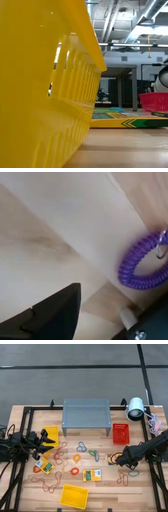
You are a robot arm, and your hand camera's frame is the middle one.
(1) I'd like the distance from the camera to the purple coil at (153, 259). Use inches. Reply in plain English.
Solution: In camera coordinates, the purple coil at (153, 259) has a depth of 5.8 inches.
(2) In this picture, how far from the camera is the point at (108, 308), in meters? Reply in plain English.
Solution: From where the picture was taken, the point at (108, 308) is about 0.161 meters away.
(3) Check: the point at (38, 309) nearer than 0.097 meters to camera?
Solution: yes
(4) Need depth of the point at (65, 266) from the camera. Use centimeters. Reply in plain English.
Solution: From where the picture was taken, the point at (65, 266) is about 13.0 centimeters away.
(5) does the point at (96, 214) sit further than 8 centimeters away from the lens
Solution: yes
